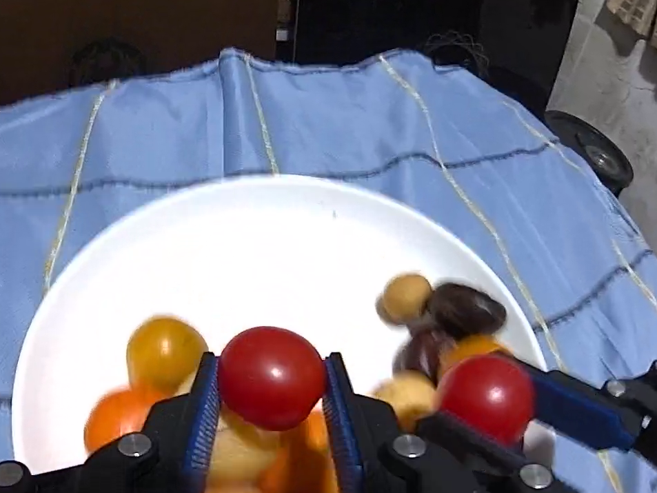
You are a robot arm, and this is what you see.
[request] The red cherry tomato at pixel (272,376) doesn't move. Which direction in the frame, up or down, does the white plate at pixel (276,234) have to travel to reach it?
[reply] down
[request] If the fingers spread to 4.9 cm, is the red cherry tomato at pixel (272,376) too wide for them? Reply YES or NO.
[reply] NO
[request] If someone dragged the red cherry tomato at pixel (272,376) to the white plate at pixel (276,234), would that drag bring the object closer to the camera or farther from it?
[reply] farther
